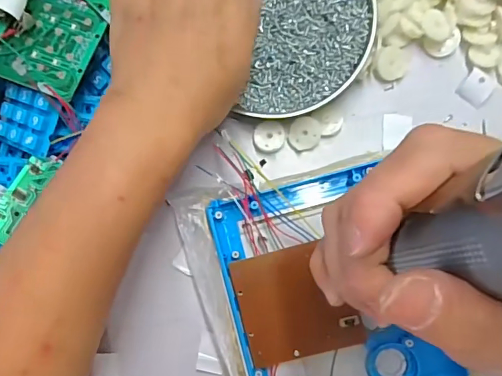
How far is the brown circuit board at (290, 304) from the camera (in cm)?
29.6
